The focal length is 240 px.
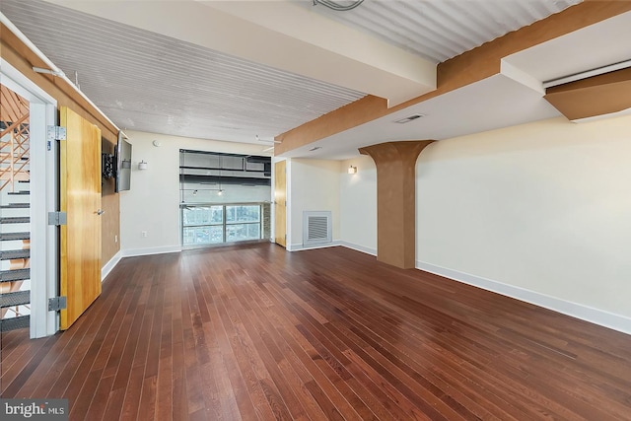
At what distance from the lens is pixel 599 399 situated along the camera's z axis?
162cm

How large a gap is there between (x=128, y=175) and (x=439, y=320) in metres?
5.61

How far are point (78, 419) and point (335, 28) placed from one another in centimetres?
302

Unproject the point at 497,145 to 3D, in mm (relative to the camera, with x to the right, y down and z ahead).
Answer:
(2581, -923, 3428)

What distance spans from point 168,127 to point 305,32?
427 centimetres

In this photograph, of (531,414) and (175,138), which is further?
(175,138)

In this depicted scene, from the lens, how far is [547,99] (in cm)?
227

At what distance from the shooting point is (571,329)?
2.48 meters

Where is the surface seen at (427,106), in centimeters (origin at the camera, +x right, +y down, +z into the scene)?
(119, -110, 256)

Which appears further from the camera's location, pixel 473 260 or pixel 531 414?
pixel 473 260

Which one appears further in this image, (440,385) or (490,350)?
(490,350)

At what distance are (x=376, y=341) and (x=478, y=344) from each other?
93 centimetres

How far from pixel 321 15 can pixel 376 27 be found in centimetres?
43

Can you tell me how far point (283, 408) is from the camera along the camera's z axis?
154 cm

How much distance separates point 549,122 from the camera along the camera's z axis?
2.93 m

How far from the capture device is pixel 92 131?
2.91 meters

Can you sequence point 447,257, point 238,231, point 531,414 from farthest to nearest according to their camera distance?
point 238,231 > point 447,257 > point 531,414

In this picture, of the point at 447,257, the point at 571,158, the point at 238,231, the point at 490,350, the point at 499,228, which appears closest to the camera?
the point at 490,350

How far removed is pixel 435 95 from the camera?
90.3 inches

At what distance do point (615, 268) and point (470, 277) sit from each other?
149cm

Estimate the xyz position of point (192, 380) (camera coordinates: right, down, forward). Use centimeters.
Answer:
(-90, 124, 177)

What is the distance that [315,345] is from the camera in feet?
7.18

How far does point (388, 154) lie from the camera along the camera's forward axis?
15.1 feet
